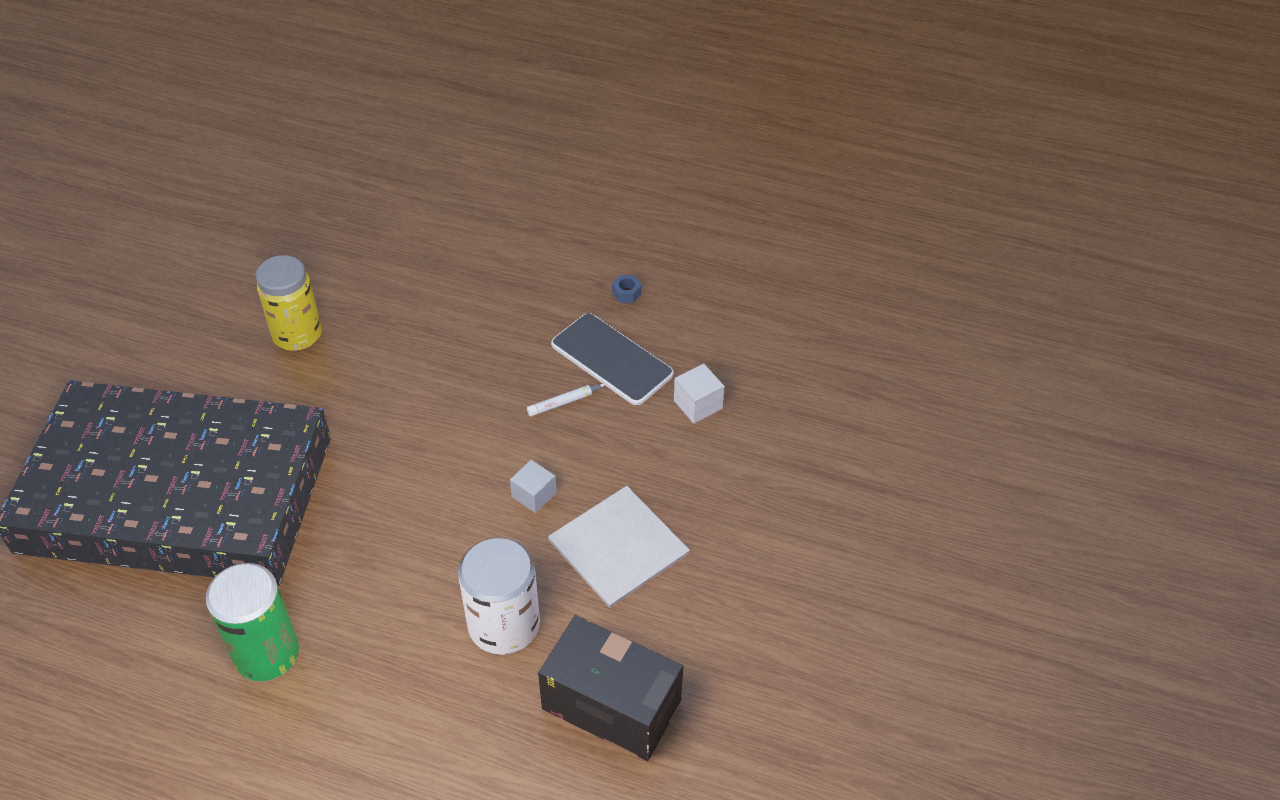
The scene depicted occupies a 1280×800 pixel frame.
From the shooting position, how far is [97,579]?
143.0 cm

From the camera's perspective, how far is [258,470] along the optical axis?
145.2cm

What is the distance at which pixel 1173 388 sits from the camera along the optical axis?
5.277 feet

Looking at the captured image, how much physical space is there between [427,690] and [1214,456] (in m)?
0.913

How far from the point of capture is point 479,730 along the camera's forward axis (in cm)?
132.5

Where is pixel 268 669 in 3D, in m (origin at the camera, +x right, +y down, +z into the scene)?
(-0.365, 0.265, 1.337)

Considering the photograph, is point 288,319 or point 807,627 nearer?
point 807,627

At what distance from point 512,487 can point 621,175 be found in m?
0.549

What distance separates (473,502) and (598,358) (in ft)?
0.801

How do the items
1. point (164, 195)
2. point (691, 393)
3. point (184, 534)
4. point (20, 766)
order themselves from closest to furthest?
point (20, 766), point (184, 534), point (691, 393), point (164, 195)

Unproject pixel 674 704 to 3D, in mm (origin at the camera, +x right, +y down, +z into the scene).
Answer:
(33, 295, 1318)

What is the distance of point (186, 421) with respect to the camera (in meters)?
1.494

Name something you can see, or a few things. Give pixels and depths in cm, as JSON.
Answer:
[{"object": "nut", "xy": [626, 294], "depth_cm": 167.8}, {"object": "box", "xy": [611, 687], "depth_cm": 127.0}]

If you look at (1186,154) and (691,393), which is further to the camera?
(1186,154)

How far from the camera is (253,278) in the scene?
1.713 m

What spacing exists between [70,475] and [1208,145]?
1528mm

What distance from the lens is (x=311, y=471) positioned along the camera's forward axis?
149.3 centimetres

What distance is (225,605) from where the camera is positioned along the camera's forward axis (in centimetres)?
127.1
